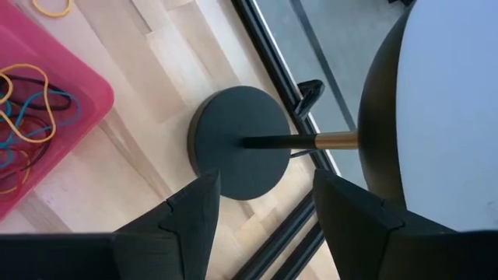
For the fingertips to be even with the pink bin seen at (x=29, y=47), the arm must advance 15.7 cm.
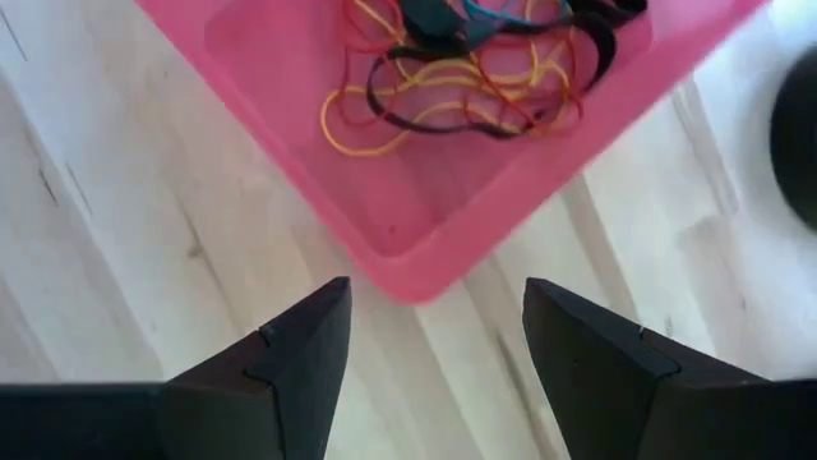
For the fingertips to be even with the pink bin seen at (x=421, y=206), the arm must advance 13.4 cm.
